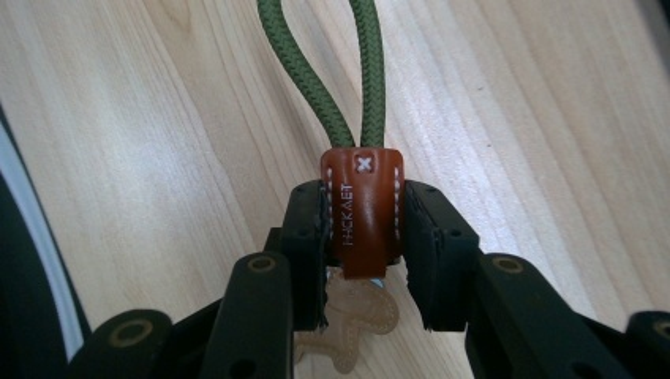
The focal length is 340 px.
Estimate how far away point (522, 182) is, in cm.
14.1
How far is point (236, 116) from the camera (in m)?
0.153
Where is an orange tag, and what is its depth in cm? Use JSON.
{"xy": [361, 169], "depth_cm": 8.2}
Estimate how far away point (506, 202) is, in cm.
14.2
